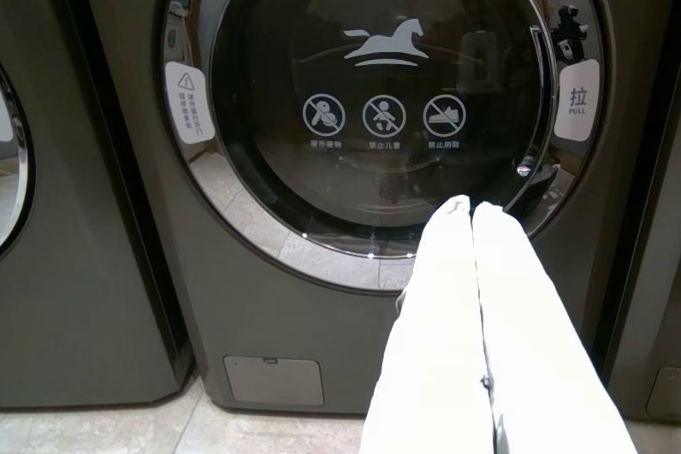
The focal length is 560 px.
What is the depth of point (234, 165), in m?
0.713
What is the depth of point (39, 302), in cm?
85.3
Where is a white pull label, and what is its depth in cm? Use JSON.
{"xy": [185, 81], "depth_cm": 65.6}
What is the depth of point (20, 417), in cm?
98.0
